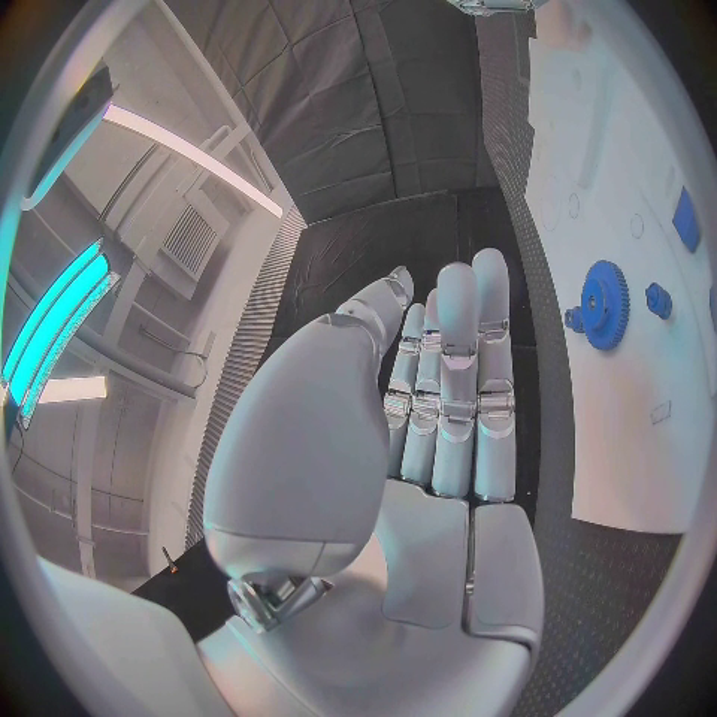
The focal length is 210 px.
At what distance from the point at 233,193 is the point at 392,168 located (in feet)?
6.294

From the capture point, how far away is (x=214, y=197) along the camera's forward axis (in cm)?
151.8

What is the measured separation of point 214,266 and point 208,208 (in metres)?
0.498

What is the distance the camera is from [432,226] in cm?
88.1

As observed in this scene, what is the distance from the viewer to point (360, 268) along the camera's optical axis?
987mm

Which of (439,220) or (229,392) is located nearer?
(439,220)

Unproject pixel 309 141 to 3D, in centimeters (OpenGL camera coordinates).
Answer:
(-26.8, 90.5, -79.5)

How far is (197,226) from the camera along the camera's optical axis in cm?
135.8

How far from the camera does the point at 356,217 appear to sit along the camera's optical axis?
1130 mm

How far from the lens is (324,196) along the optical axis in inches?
43.31

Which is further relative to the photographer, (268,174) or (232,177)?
(268,174)

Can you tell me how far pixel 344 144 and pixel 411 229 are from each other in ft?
1.626

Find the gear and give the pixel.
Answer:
[604, 306]

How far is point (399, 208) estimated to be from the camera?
1.003 metres

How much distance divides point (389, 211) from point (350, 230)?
0.804 feet

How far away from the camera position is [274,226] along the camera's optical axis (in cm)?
168.4

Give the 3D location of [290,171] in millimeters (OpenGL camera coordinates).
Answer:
(-421, 894, -958)

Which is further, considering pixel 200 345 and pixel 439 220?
pixel 200 345
